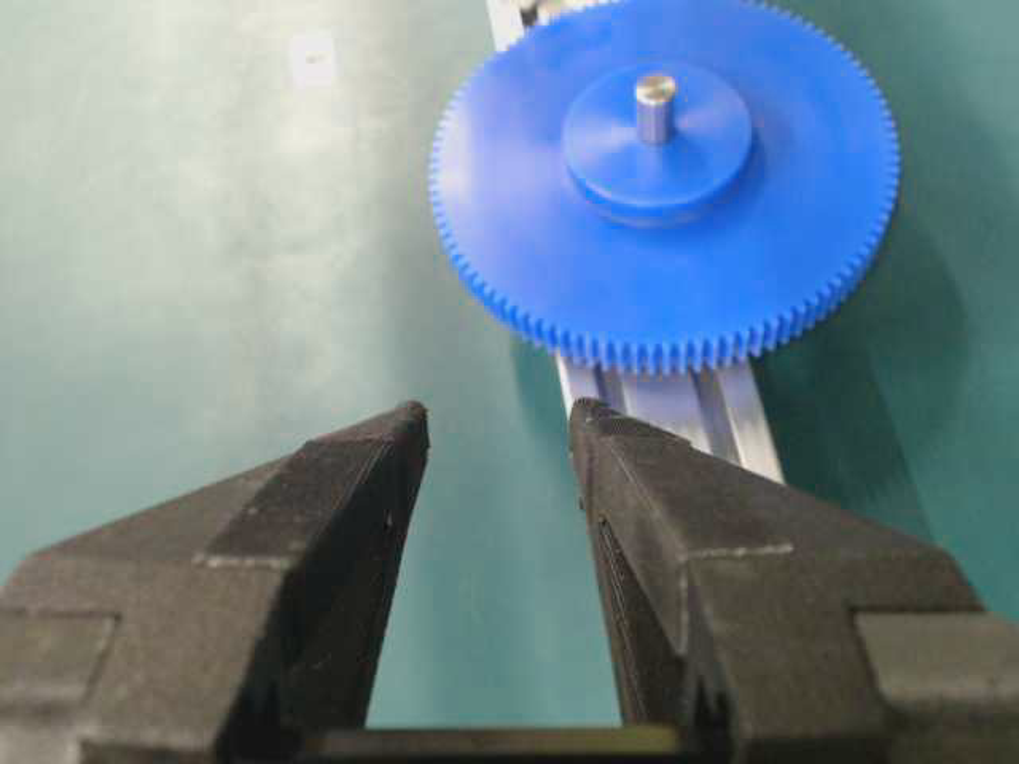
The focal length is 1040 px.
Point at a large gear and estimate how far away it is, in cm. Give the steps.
Location: (688, 253)
Opposite edges: (430, 186), (897, 186)
Size in the image = 897 − 430 = 467 px
Physical size ≈ 14.6 cm
Depth = focal length × physical size / size in the image = 1040 × 14.6 / 467 = 32.5 cm
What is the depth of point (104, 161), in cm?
43.8
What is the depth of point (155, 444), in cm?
36.9
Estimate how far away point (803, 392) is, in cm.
34.3
